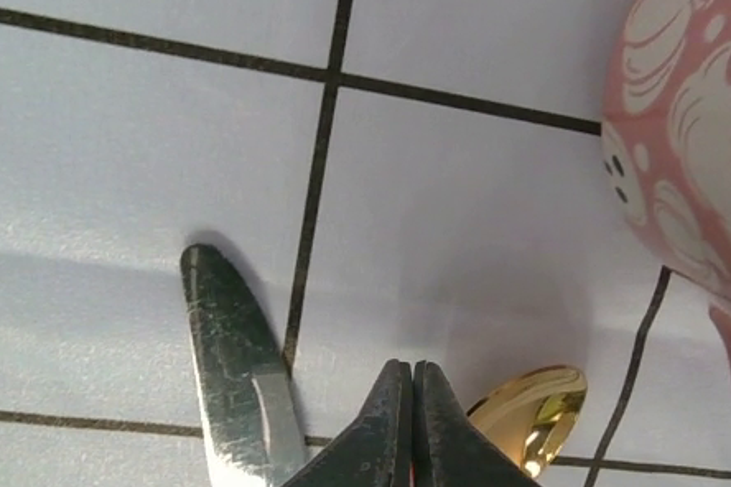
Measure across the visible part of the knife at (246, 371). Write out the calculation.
Real span ≈ 1.9 cm
Edges: (197, 378), (285, 366)
Span in pixels = √((285 - 197)² + (378 - 366)²) = 89 px
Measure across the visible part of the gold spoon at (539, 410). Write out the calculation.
Real span ≈ 1.8 cm
Edges: (509, 382), (566, 435)
Span in pixels = √((566 - 509)² + (435 - 382)²) = 78 px
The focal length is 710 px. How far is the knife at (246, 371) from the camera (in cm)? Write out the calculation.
Distance from the camera = focal length × real span / span in pixels = 710 × 1.9 / 89 = 15.2 cm
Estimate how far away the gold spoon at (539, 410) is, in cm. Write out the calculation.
Distance from the camera = focal length × real span / span in pixels = 710 × 1.8 / 78 = 16.4 cm
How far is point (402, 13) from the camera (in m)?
0.133
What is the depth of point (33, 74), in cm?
12.7
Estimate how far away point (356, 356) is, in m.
0.159
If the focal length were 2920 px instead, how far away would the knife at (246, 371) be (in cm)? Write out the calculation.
Distance from the camera = focal length × real span / span in pixels = 2920 × 1.9 / 89 = 62.3 cm
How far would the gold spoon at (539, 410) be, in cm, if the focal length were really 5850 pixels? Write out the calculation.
Distance from the camera = focal length × real span / span in pixels = 5850 × 1.8 / 78 = 135.0 cm
